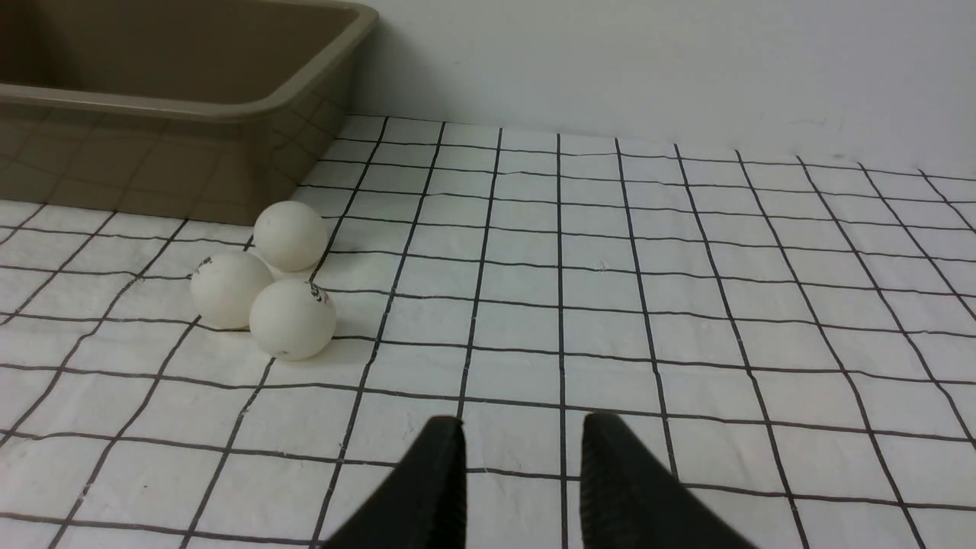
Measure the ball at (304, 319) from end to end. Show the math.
Real size ~ 3.9 cm
Edge pixels: (250, 319), (335, 319)
Size in the image = 335 - 250 = 85 px
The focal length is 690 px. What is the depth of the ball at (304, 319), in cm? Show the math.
Depth = focal length * real size / size in the image = 690 * 3.9 / 85 = 31.7 cm
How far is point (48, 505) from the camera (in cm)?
27.2
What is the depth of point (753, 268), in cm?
43.3
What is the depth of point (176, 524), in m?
0.268
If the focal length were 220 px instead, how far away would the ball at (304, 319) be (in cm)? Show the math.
Depth = focal length * real size / size in the image = 220 * 3.9 / 85 = 10.1 cm
